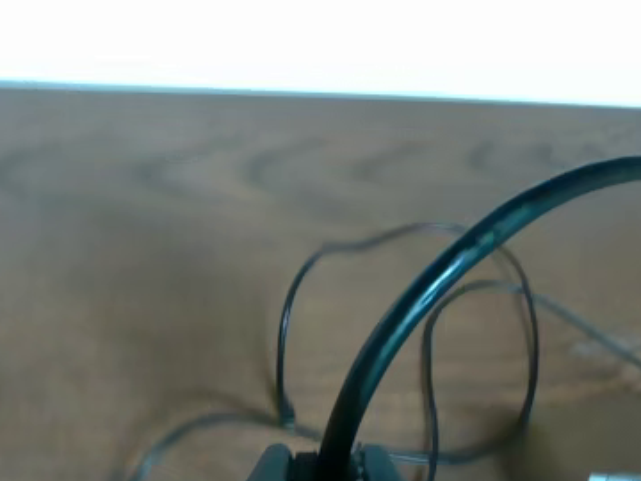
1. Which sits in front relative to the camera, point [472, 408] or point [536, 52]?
point [472, 408]
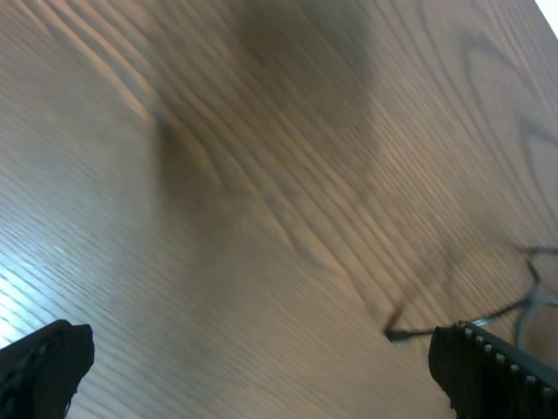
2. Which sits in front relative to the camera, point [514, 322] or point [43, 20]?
point [43, 20]
